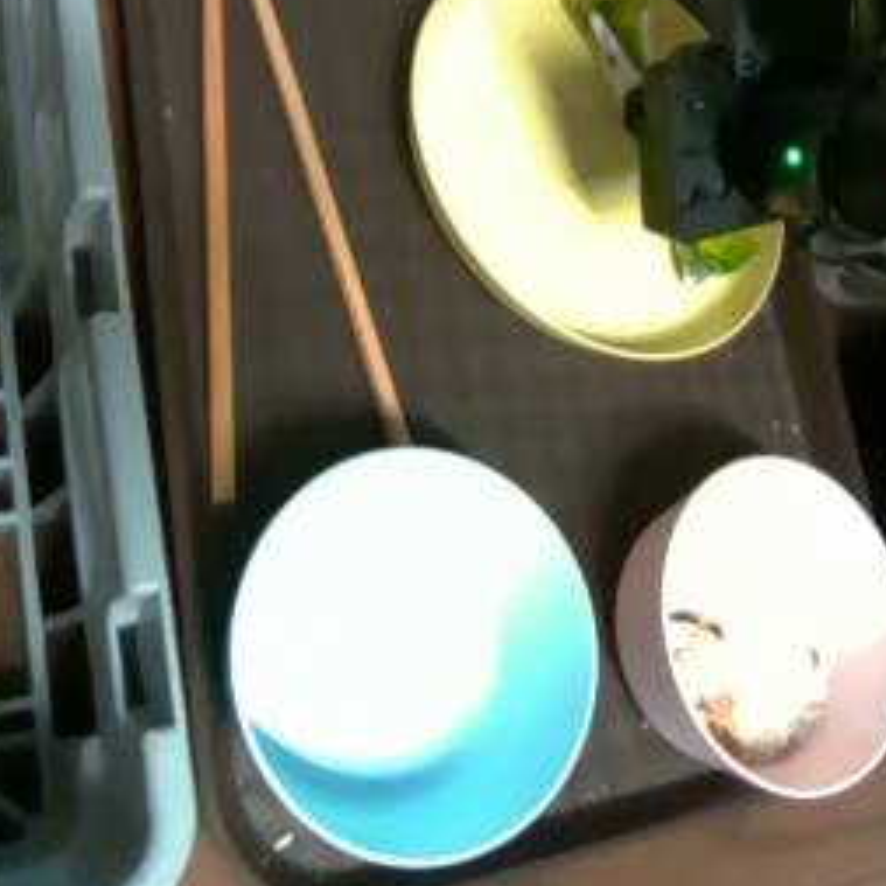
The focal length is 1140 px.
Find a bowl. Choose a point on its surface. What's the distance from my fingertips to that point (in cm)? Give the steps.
Where the fingertips would meet: at (477, 754), depth ≈ 9.5 cm
Bowl: at (414, 614), depth ≈ 37.7 cm
Ahead = object depth - fingertip depth = 37.7 - 9.5 = 28.2 cm
Right of the fingertips ≈ -2.3 cm
Down from the fingertips ≈ 5.3 cm
Distance = sqrt(ahead^2 + right^2 + down^2) = sqrt(28.2^2 + (-2.3)^2 + 5.3^2) = 28.8 cm
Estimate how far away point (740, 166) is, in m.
0.398
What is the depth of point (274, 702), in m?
0.349
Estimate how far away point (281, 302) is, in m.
0.395
